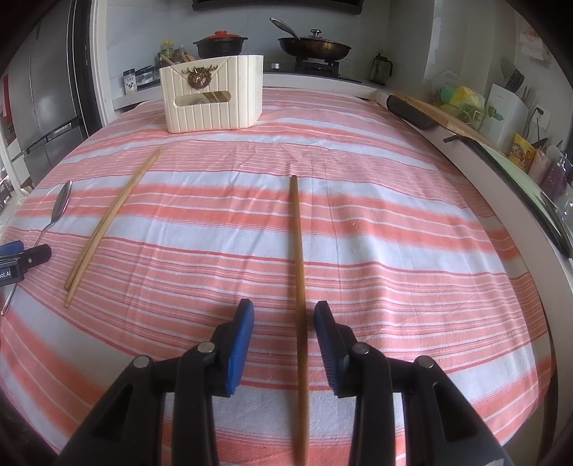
- How far away from the viewer does the darker brown chopstick located at (299, 287) sit, in millimetres?
- 136 millimetres, roughly.
- Straight-line distance, the darker brown chopstick located at (299, 287) to the table located at (239, 161), in millimetres?
- Best guess: 170 millimetres.
- From the camera, how far is the table located at (239, 161), in millimetres?
- That's 235 millimetres.
- Find the difference in distance from the camera, the point at (322, 141) versus the striped cloth located at (394, 233). Use millimetres.
- It's 116 millimetres deeper.
- Camera distance of the point at (275, 206), in millimetres?
- Estimated at 187 millimetres.
- How far away does the point at (386, 375) sit from the point where this was shot, in millimetres?
- It's about 60 millimetres away.
- Identify whichever of the point at (328, 65) and the point at (384, 367) lies farther from the camera.
- The point at (328, 65) lies farther out.
